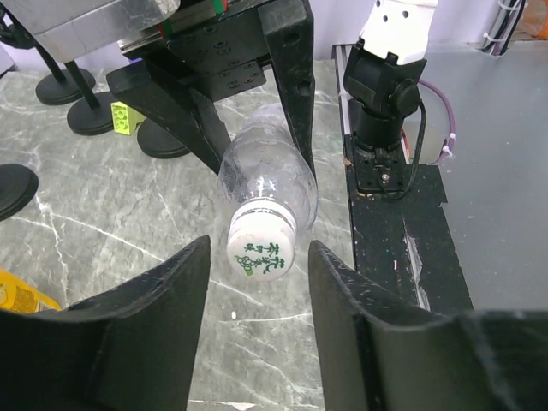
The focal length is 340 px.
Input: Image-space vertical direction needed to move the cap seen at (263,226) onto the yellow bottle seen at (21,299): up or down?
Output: down
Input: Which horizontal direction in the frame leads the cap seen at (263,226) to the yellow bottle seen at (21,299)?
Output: left
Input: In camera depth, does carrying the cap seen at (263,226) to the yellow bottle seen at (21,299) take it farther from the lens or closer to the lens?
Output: farther
